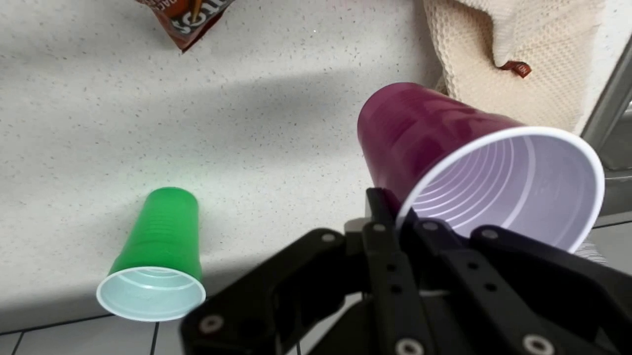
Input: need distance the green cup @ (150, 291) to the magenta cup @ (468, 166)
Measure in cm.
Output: 31.1 cm.
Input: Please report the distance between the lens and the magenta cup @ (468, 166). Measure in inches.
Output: 8.2 in.
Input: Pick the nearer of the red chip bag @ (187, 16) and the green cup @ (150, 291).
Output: The red chip bag.
